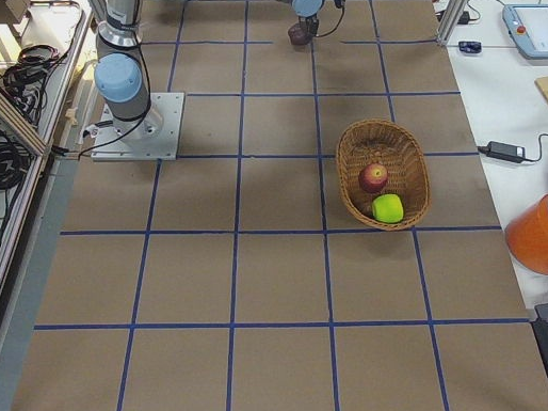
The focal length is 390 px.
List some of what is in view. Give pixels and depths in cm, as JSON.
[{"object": "black power brick", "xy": [494, 148], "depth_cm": 126.1}, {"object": "small blue device", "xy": [464, 46], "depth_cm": 149.4}]
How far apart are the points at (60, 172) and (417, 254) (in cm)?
186.4
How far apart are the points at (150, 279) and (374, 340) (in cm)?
57.1
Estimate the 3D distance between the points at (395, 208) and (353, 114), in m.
0.387
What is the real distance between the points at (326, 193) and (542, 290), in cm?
62.8
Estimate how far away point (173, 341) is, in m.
0.931
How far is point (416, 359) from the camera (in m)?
0.906
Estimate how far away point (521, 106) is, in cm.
136.8
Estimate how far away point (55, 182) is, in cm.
206.7
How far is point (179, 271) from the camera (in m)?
1.012
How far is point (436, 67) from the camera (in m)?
1.356
